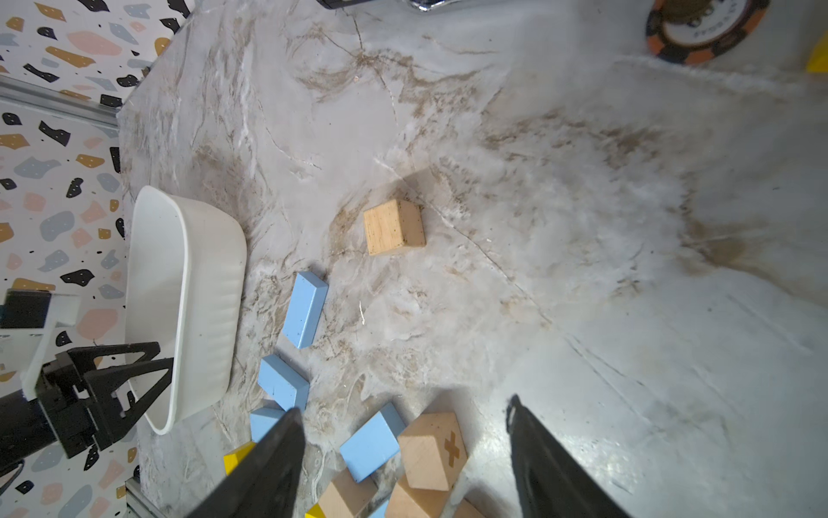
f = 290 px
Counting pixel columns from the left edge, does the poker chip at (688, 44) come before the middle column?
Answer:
No.
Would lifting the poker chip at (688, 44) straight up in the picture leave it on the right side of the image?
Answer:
Yes.
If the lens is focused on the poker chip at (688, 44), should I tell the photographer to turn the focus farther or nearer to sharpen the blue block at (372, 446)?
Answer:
Farther.
